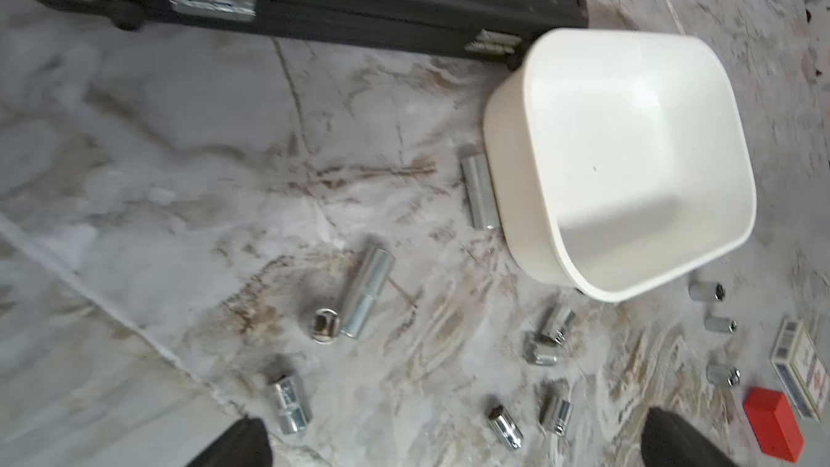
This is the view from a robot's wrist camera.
With the gripper as reference, the short socket at x=503, y=425 sits to the right.
The remaining forward travel before the fingers are even with the short socket at x=503, y=425 is 113 mm.
